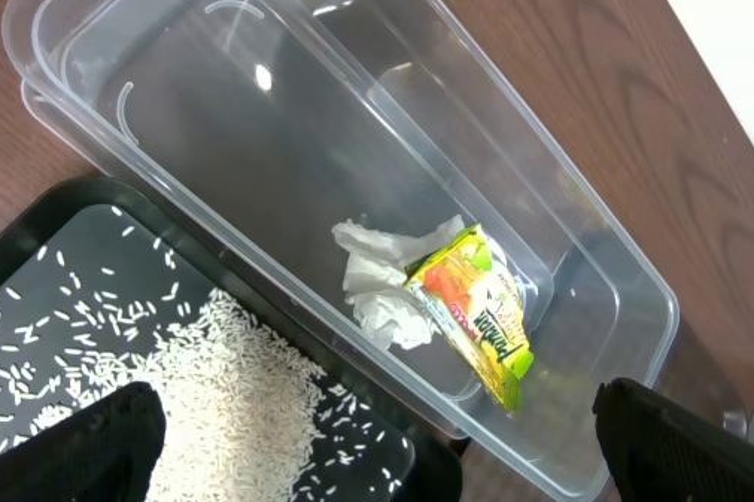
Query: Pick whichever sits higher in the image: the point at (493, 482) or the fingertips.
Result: The fingertips.
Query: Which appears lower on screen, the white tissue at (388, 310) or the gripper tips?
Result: The gripper tips.
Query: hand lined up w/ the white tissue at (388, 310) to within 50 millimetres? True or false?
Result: False.
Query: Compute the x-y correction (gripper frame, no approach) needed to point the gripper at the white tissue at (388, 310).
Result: 0.007 metres to the right, 0.080 metres down.
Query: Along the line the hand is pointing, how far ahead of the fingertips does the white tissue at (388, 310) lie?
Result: About 0.146 metres.
